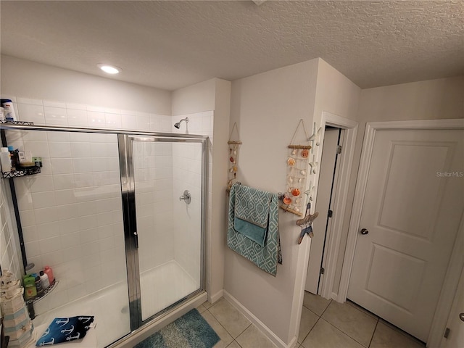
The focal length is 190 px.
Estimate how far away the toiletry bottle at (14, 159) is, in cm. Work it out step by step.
Opposite edges: (12, 146), (17, 170)
Real size: about 17.8 cm
Size in the image = sqrt((17 - 12)^2 + (170 - 146)^2) = 25 px
Depth = focal length * real size / size in the image = 190 * 17.8 / 25 = 135.3 cm
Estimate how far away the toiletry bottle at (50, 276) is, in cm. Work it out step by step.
Opposite edges: (45, 266), (53, 283)
Real size: about 16.7 cm
Size in the image = sqrt((53 - 45)^2 + (283 - 266)^2) = 19 px
Depth = focal length * real size / size in the image = 190 * 16.7 / 19 = 167.0 cm
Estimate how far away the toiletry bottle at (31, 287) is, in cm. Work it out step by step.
Opposite edges: (28, 274), (31, 299)
Real size: about 19.7 cm
Size in the image = sqrt((31 - 28)^2 + (299 - 274)^2) = 25 px
Depth = focal length * real size / size in the image = 190 * 19.7 / 25 = 149.7 cm
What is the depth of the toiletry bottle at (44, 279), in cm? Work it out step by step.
Opposite edges: (41, 270), (46, 289)
Real size: about 16.5 cm
Size in the image = sqrt((46 - 41)^2 + (289 - 270)^2) = 20 px
Depth = focal length * real size / size in the image = 190 * 16.5 / 20 = 156.8 cm
